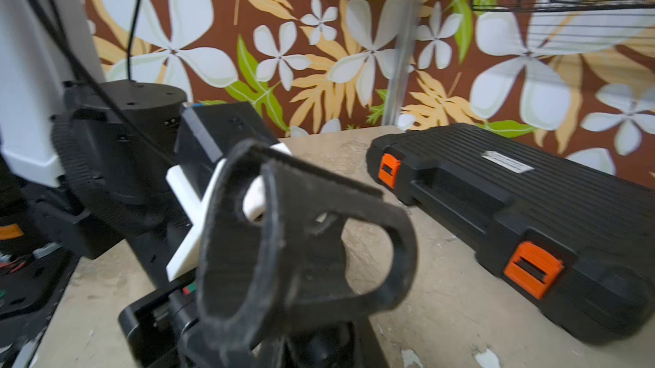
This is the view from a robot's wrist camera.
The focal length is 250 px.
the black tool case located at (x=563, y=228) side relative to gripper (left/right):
Right.
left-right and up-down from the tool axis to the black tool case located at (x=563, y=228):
26.3 centimetres right; 6.9 centimetres down.
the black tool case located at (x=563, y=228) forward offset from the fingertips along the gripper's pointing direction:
15.4 centimetres.
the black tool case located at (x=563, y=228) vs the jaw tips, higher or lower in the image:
Higher.
